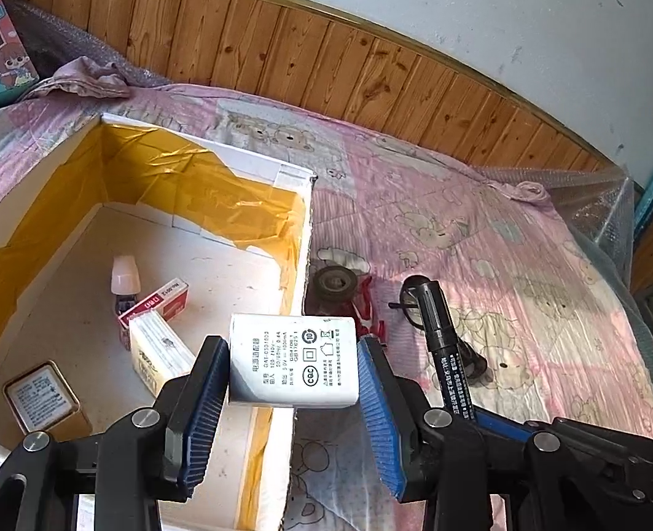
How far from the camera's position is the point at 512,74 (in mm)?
680

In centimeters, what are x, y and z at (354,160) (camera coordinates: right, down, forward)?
(5.2, -19.0, 66.9)

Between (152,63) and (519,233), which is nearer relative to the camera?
(152,63)

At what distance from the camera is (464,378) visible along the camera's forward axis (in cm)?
16.8

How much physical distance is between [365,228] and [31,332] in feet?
1.411

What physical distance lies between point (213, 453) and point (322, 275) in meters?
0.225

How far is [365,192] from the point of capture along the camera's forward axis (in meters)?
0.599

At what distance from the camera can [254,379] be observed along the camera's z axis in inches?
4.42

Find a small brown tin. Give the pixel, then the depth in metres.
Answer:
(42, 400), 0.181 metres

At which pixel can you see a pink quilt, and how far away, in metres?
(506, 251), 0.655 metres

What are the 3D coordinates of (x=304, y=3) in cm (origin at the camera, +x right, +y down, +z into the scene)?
(-2.8, -46.5, 55.7)

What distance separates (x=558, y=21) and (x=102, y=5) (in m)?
0.934

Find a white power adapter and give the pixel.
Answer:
(293, 358)

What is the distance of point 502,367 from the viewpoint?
1.442 feet

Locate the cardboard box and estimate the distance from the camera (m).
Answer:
(304, 224), 0.291 m

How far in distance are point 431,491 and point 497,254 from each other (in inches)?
24.87

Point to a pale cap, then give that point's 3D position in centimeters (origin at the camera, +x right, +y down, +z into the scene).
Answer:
(123,279), at (-16.8, 1.3, 28.1)

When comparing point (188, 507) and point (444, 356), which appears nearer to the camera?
point (444, 356)

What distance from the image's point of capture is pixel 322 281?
16.14 inches

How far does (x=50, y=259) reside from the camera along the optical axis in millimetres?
281

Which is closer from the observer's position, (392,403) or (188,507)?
(392,403)

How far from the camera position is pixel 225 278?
0.376 meters

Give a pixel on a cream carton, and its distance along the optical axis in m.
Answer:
(159,351), 0.221 m
